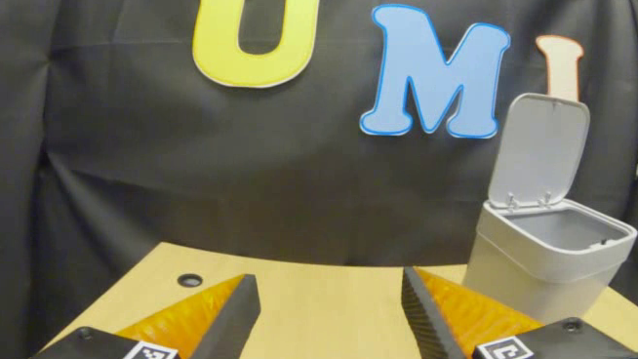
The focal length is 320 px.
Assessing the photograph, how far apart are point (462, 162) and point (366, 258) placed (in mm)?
377

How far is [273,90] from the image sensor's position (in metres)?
0.652

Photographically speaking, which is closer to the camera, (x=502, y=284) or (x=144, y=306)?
(x=502, y=284)

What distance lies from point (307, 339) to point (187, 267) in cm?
37.2

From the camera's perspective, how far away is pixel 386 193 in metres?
0.741

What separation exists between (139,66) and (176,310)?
0.745 meters

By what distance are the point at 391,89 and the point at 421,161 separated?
8.12 inches

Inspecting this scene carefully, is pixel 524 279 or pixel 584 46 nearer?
pixel 524 279

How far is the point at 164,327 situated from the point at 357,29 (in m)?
0.693

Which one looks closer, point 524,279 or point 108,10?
point 524,279

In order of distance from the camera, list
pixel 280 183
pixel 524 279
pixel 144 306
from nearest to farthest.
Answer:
pixel 524 279 < pixel 144 306 < pixel 280 183

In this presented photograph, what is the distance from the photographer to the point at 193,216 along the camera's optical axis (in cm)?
77.1

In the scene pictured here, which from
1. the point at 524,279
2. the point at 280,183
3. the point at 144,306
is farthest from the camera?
the point at 280,183

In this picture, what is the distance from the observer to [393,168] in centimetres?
71.8

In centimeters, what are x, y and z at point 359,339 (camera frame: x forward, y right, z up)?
(52.9, 7.2, -35.5)

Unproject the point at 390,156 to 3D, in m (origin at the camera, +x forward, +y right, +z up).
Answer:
(0.707, 0.165, 0.058)

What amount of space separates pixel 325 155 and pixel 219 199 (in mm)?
290

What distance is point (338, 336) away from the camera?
0.541 meters

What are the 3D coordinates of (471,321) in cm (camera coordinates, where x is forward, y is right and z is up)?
(9.1, 5.2, -5.9)

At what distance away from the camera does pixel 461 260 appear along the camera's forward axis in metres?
0.822

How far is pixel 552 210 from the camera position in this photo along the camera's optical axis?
1.448 ft

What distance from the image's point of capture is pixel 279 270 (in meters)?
0.773

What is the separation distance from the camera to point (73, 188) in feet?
2.458
